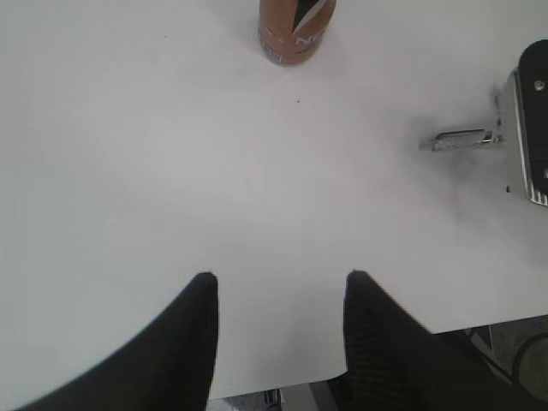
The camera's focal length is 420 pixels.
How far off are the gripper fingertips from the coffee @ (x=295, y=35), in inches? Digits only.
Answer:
9.7
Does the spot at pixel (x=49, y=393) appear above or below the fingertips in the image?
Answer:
below
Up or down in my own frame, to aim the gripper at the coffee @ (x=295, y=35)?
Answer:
up
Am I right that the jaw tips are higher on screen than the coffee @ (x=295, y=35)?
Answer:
no
